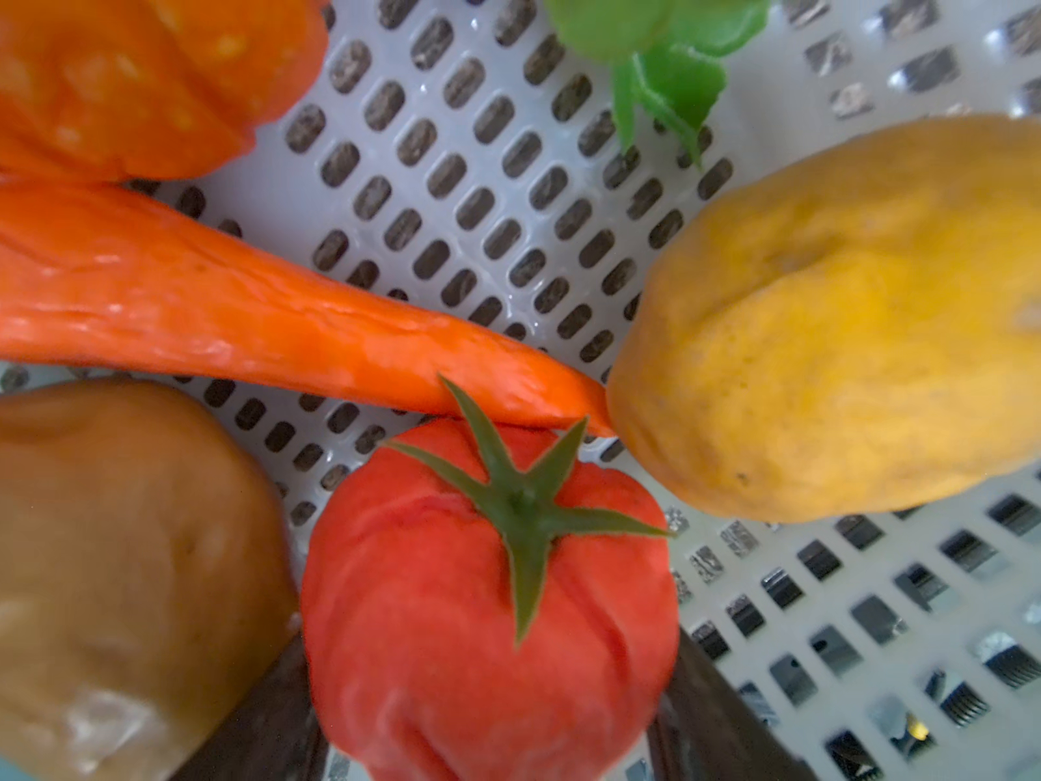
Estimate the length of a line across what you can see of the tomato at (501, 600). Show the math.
Actual span ≈ 6.3 cm
Endpoints: (302, 600), (675, 600)
Span in the image = 675 - 302 = 373 px
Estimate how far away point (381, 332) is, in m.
0.093
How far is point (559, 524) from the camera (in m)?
0.074
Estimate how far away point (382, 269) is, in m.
0.110
